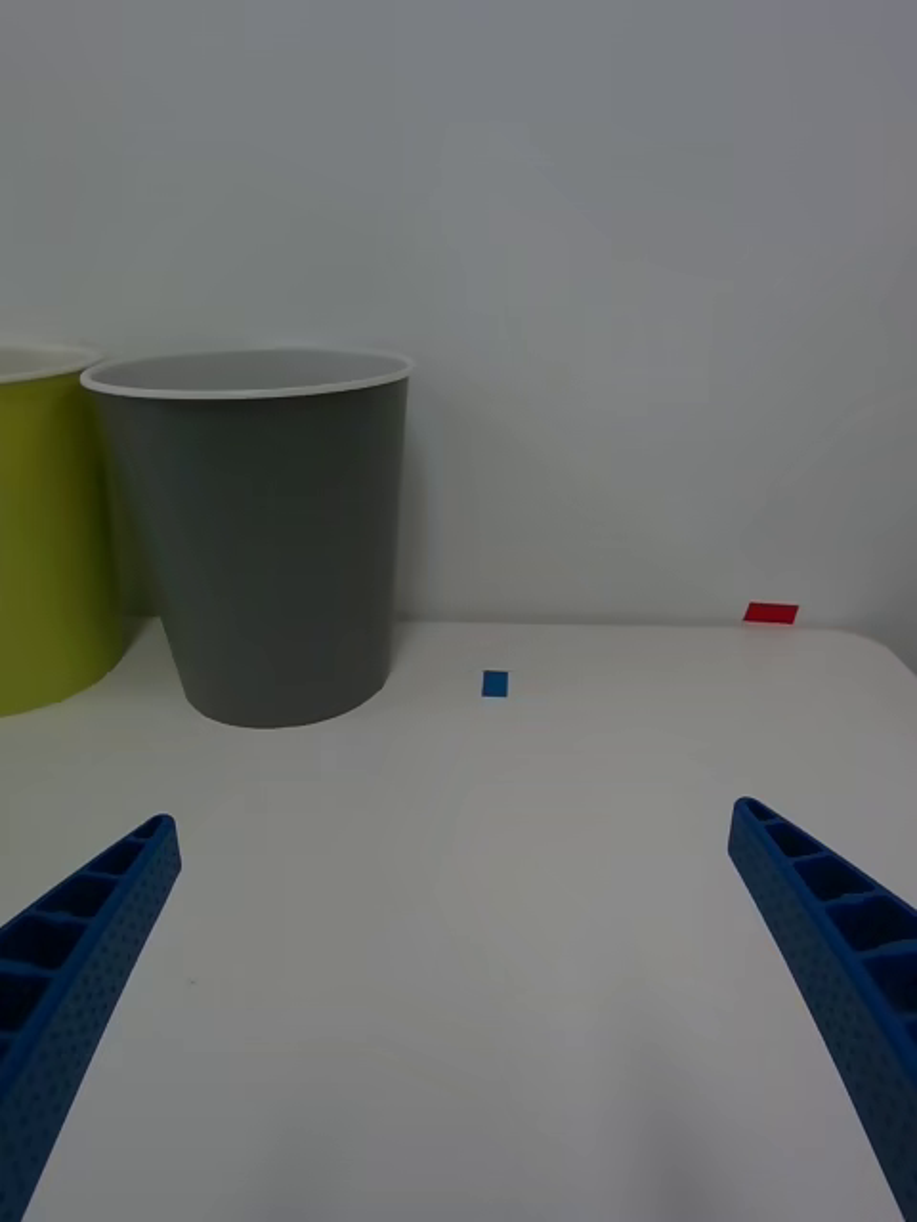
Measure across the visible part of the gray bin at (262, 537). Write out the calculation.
Physical span ≈ 28.8 cm
Opposite edges: (246, 350), (246, 726)
Span in the image = 726 − 350 = 376 px
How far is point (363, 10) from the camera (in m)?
0.473
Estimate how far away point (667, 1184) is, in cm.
25.8
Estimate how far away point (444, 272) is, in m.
0.539
